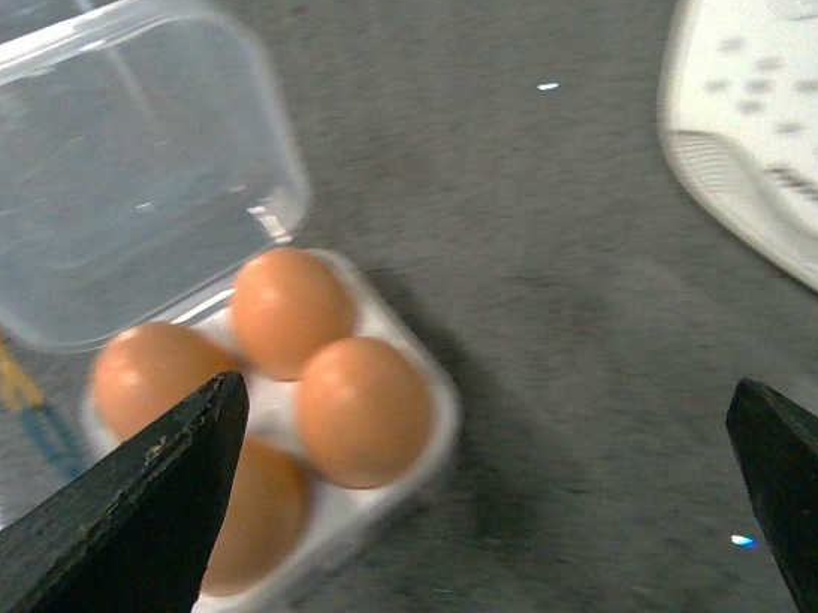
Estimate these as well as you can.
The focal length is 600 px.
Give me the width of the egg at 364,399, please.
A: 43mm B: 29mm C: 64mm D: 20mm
A

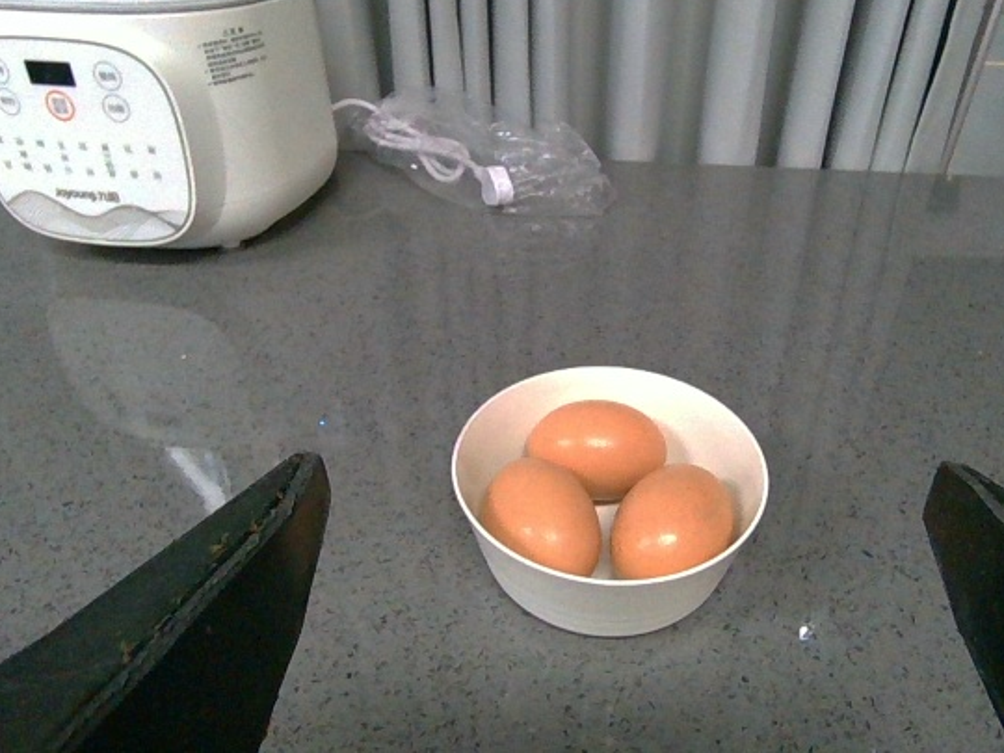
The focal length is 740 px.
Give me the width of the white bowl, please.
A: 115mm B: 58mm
A

